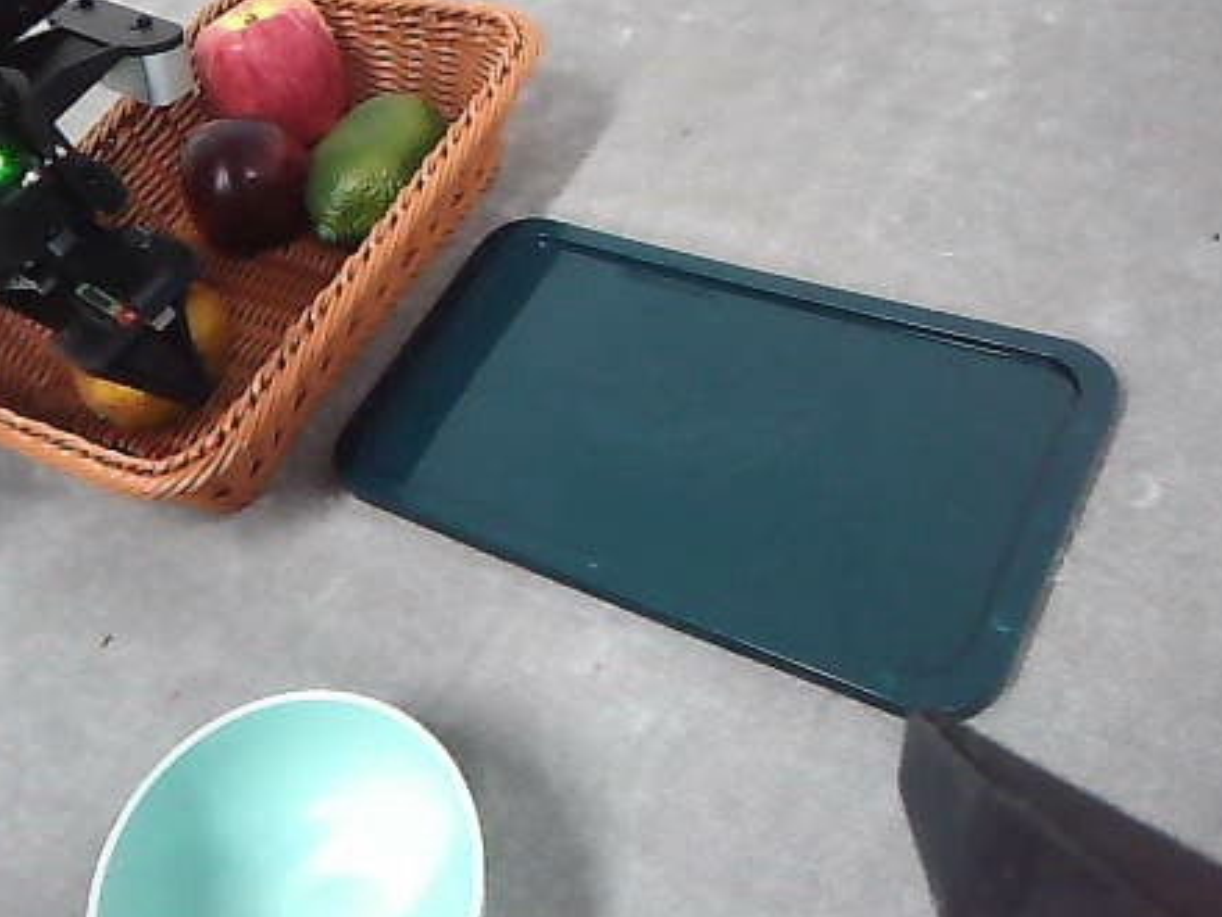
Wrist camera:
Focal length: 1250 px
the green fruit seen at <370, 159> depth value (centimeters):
54.3
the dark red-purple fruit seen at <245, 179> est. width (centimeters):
5.3
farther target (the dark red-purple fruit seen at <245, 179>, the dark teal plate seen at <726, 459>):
dark red-purple fruit
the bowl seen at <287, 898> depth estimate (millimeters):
410
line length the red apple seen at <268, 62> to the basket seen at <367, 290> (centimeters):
14.7
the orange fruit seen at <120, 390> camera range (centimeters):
51.8
